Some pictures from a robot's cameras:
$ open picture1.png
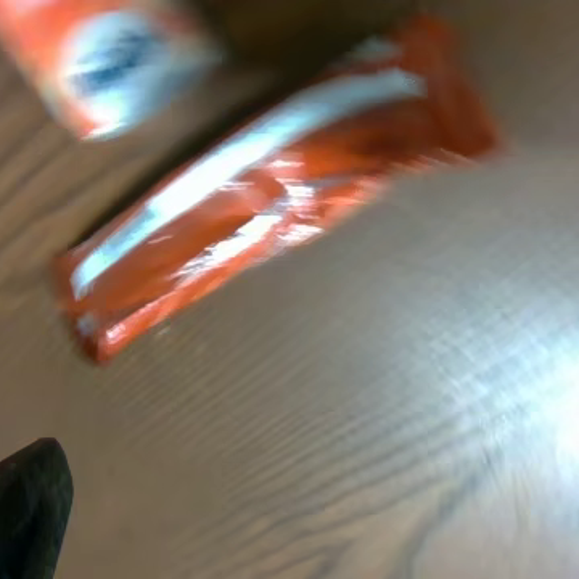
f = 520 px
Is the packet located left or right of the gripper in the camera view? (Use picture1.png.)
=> Left
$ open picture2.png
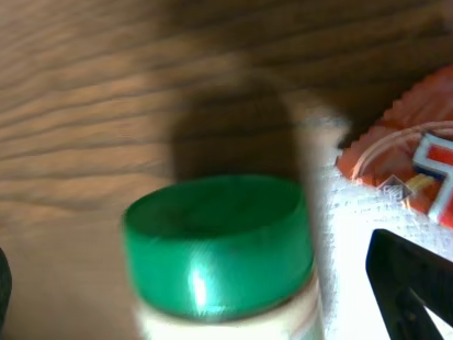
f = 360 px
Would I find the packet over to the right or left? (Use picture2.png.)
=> Right
